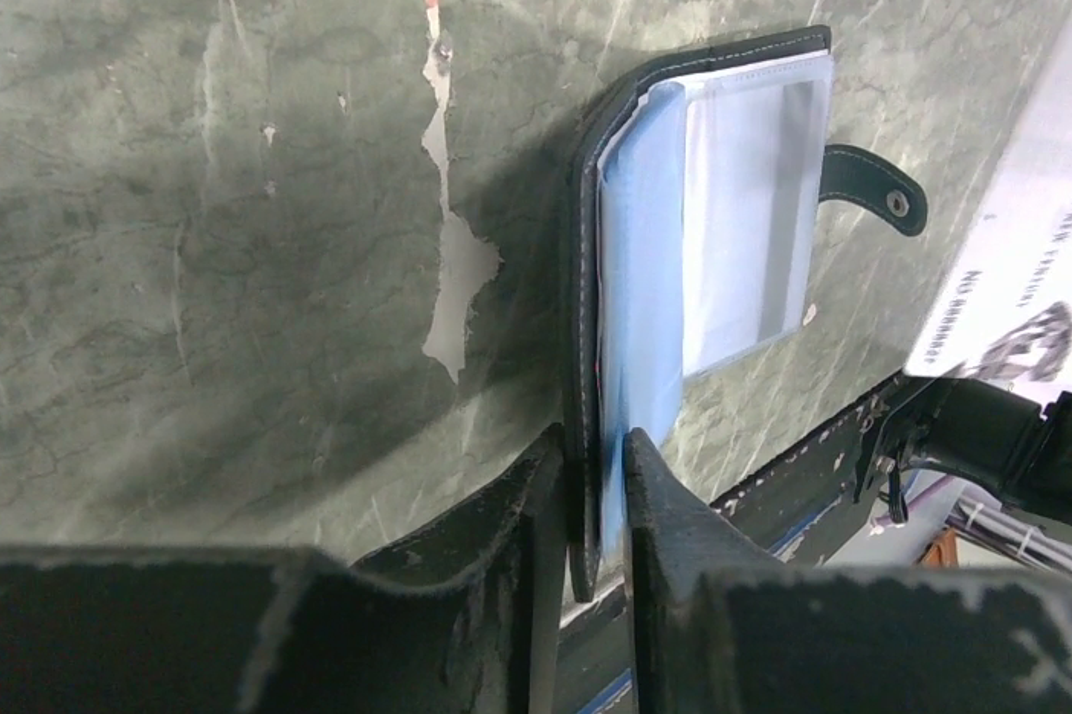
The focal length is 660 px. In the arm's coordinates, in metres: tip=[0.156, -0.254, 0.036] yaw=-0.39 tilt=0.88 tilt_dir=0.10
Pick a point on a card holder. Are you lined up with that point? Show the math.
Card holder: pixel (707, 171)
Where the gripper would land if lowered vertically: (508, 383)
Error right in the picture ≈ 0.066 m
Error up in the picture ≈ 0.044 m
Picture right, in the arm's axes = (cos(yaw), sin(yaw)) = (cos(-0.39), sin(-0.39)) = (0.925, -0.380)
Picture up, in the arm's axes = (-sin(yaw), cos(yaw)) = (0.380, 0.925)
Move = error right × picture right + error up × picture up = 0.066 × (0.925, -0.380) + 0.044 × (0.380, 0.925) = (0.078, 0.016) m
New position = tip + move = (0.156, -0.254) + (0.078, 0.016) = (0.234, -0.238) m
Distance to move = √(0.078² + 0.016²) = 0.080 m
Lined up (within 0.02 m)? 0.080 ≥ 0.02, so no
